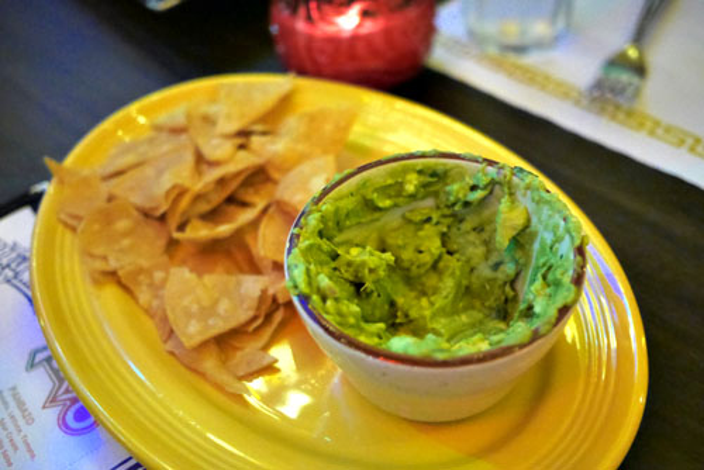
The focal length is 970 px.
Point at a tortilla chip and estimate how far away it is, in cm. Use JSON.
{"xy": [304, 138], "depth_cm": 48.2}
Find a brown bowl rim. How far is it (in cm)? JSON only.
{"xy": [411, 358], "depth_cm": 33.6}
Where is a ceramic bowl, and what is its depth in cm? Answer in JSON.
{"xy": [420, 372], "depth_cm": 33.7}
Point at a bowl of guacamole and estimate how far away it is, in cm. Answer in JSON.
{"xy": [435, 273], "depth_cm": 40.4}
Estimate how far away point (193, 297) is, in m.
0.424
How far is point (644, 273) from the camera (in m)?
0.443
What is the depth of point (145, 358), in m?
0.410
